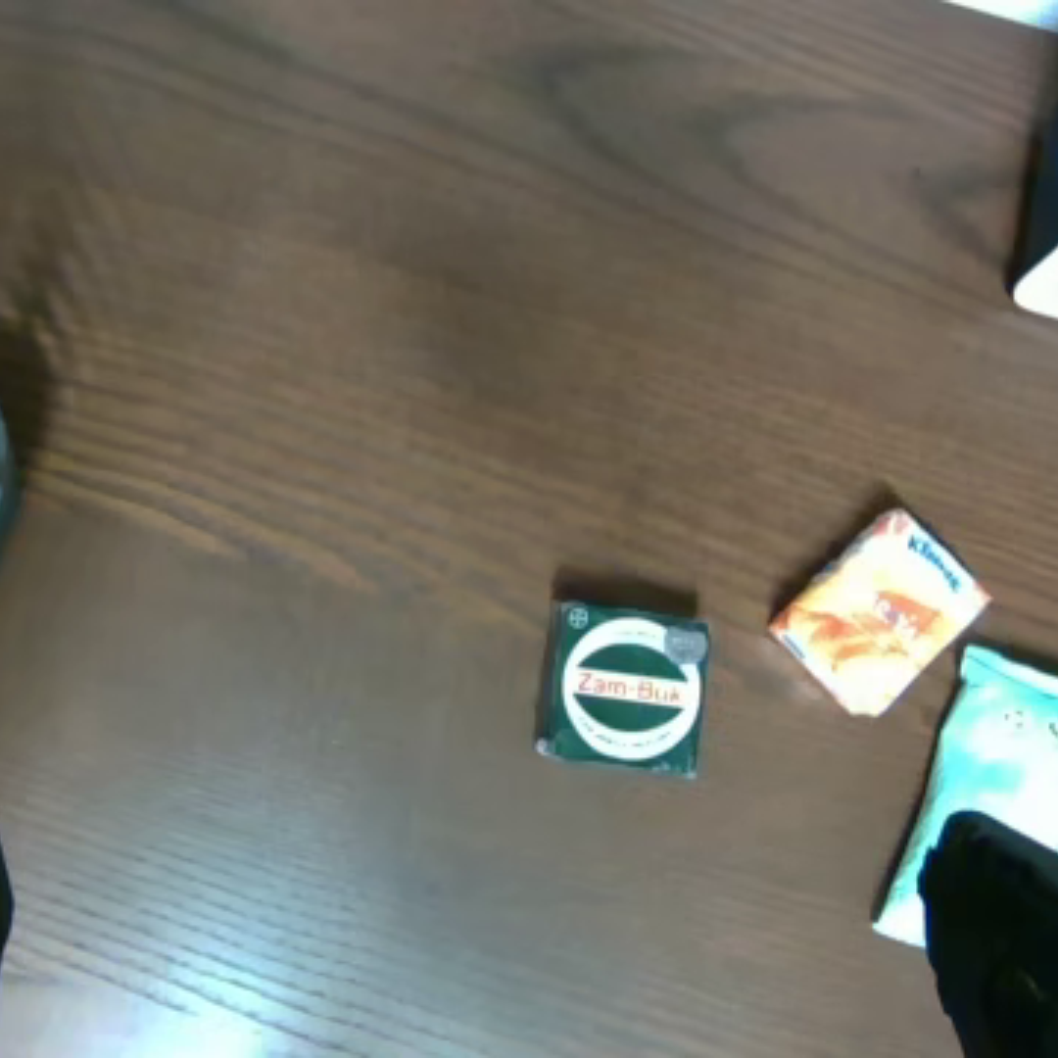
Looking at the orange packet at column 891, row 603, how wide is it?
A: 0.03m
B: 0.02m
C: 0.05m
C
